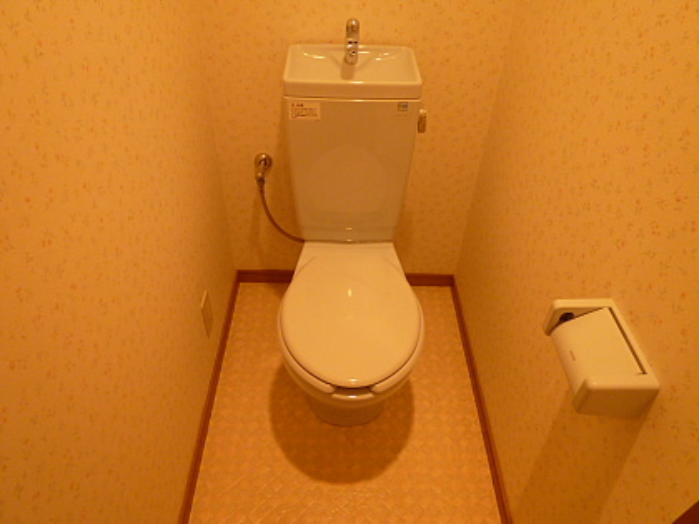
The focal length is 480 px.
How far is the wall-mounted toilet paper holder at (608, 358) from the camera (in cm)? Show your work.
Edge pixels: (580, 299), (625, 418)
Actual size: about 19.4 cm
Size in the image = sqrt((625 - 580)^2 + (418 - 299)^2) = 127 px
Depth = focal length * actual size / size in the image = 480 * 19.4 / 127 = 73.3 cm
